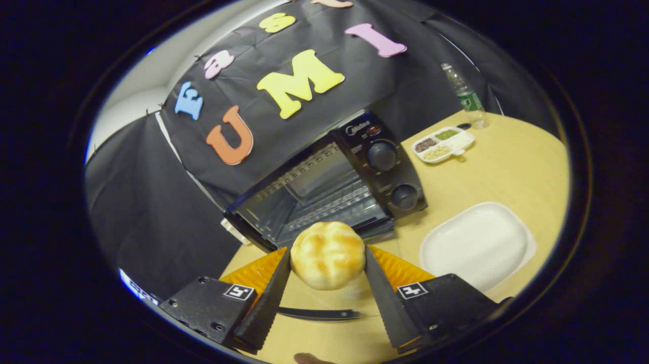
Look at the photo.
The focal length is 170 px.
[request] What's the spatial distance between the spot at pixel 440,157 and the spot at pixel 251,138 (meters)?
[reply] 0.796 m
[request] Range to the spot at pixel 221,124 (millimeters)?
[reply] 710 mm
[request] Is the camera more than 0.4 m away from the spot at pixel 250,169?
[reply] Yes
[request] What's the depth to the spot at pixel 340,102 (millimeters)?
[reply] 598 mm
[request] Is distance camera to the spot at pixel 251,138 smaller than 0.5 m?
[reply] No
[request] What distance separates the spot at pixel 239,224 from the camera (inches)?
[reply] 13.0 in
